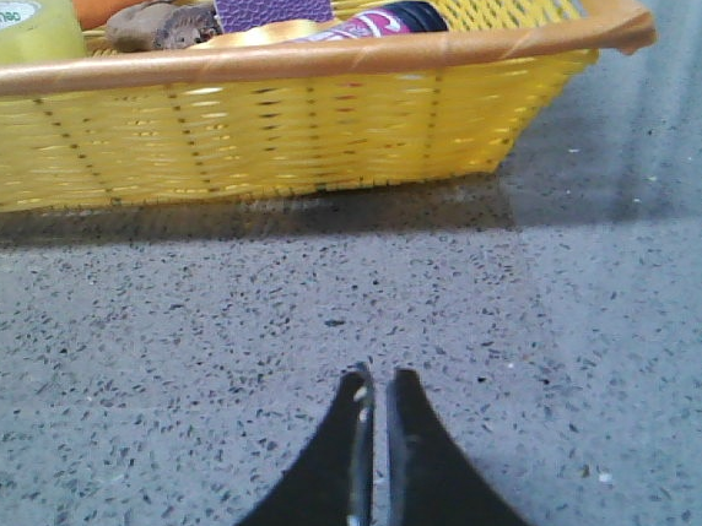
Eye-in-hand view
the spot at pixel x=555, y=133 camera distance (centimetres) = 27.9
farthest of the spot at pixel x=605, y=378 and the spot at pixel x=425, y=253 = spot at pixel x=425, y=253
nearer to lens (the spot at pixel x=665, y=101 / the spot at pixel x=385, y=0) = spot at pixel x=665, y=101
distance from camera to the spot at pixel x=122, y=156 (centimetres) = 21.4
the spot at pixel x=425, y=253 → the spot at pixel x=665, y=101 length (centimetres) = 17.0
